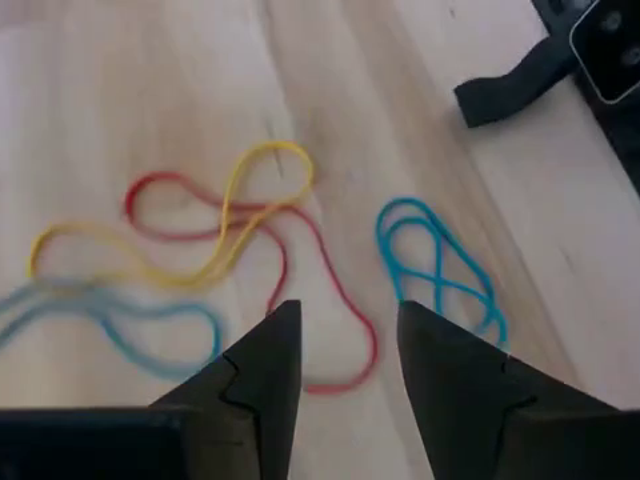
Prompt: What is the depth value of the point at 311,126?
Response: Somewhere near 0.206 m.

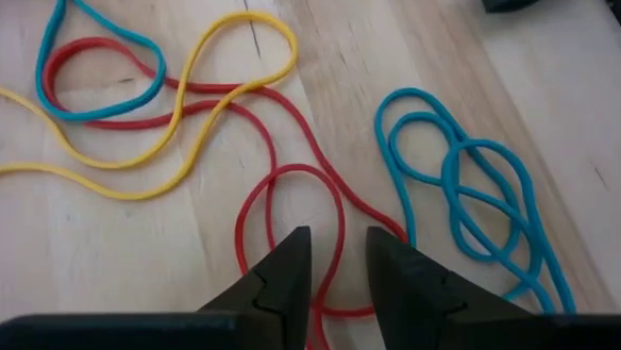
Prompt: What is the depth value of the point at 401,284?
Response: Somewhere near 0.075 m.

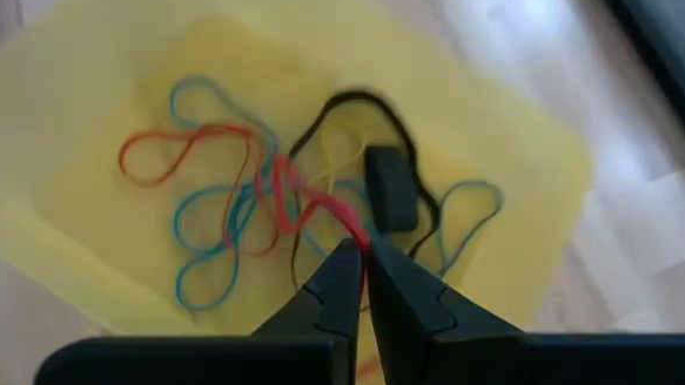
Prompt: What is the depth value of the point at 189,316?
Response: Somewhere near 0.200 m.

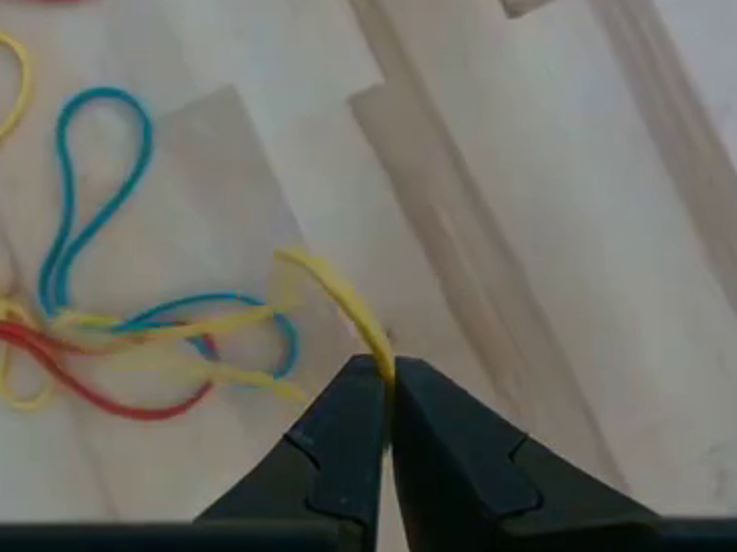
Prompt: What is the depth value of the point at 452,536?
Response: Somewhere near 0.074 m.

